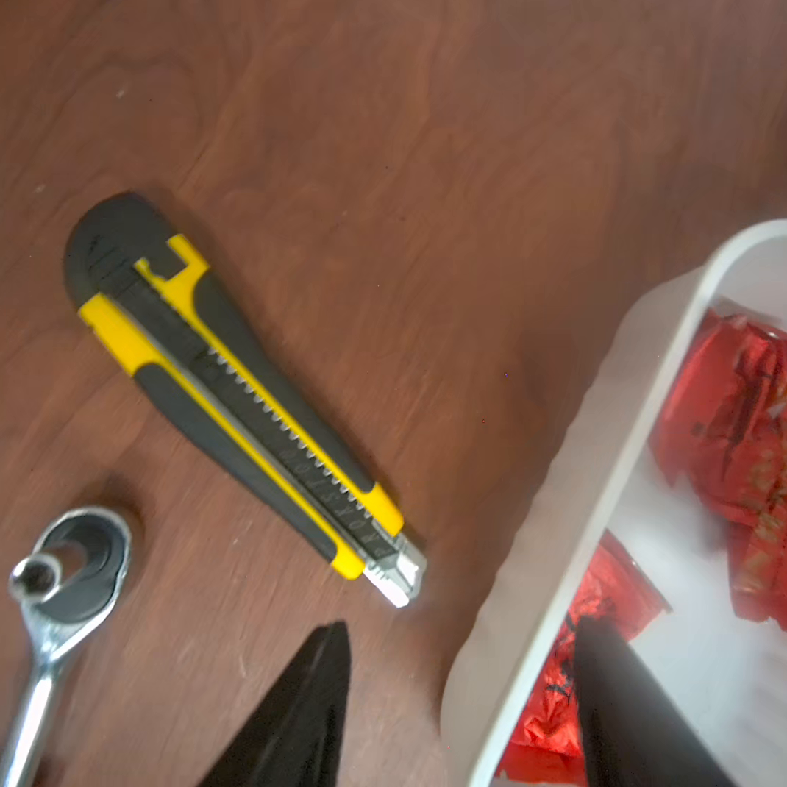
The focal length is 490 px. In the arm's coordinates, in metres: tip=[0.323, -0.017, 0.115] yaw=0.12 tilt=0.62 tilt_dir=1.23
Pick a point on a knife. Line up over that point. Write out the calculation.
Knife: at (246, 401)
Spot straight below the gripper: (392, 519)
Offset right in the picture ≈ -0.051 m
Offset up in the picture ≈ 0.041 m
Picture right, in the arm's axes = (cos(yaw), sin(yaw)) = (cos(0.12), sin(0.12)) = (0.993, 0.120)
Picture up, in the arm's axes = (-sin(yaw), cos(yaw)) = (-0.120, 0.993)
Move = offset right × picture right + offset up × picture up = -0.051 × (0.993, 0.120) + 0.041 × (-0.120, 0.993) = (-0.056, 0.035) m
New position = tip + move = (0.323, -0.017) + (-0.056, 0.035) = (0.267, 0.018) m
Distance to move = √((-0.056)² + 0.035²) = 0.066 m
Already lined up (within 0.02 m)? 0.066 ≥ 0.02, so no
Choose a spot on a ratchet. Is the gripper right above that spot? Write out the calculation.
Ratchet: at (69, 578)
Spot straight below the gripper: (392, 519)
Offset right in the picture ≈ -0.098 m
Offset up in the picture ≈ -0.007 m
Picture right, in the arm's axes = (cos(yaw), sin(yaw)) = (cos(0.12), sin(0.12)) = (0.993, 0.120)
Picture up, in the arm's axes = (-sin(yaw), cos(yaw)) = (-0.120, 0.993)
Move = offset right × picture right + offset up × picture up = -0.098 × (0.993, 0.120) + (-0.007) × (-0.120, 0.993) = (-0.096, -0.019) m
New position = tip + move = (0.323, -0.017) + (-0.096, -0.019) = (0.227, -0.036) m
Distance to move = √((-0.096)² + (-0.019)²) = 0.098 m
Lined up (within 0.02 m)? 0.098 ≥ 0.02, so no
